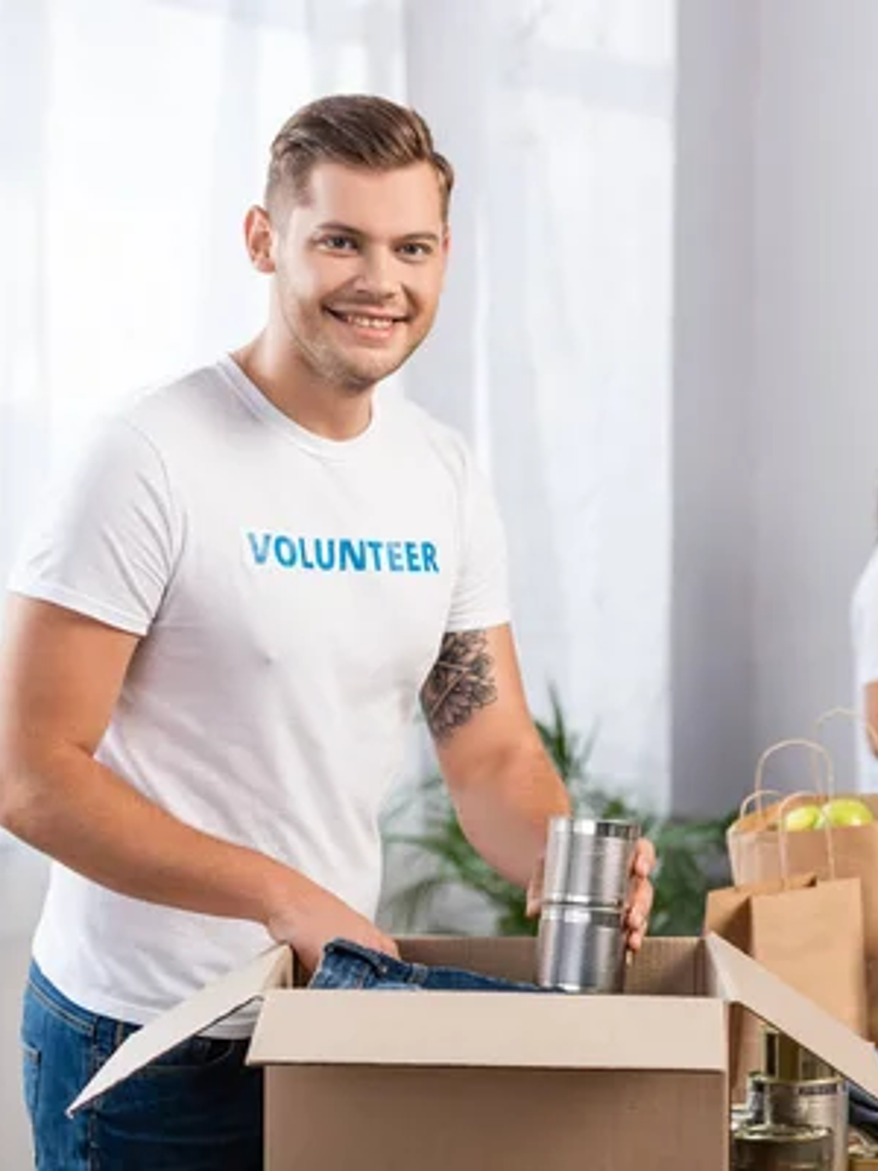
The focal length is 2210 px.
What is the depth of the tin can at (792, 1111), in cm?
170.7
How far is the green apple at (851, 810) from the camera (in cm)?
231.3
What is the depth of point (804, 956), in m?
2.100
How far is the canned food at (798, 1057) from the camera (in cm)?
171.3
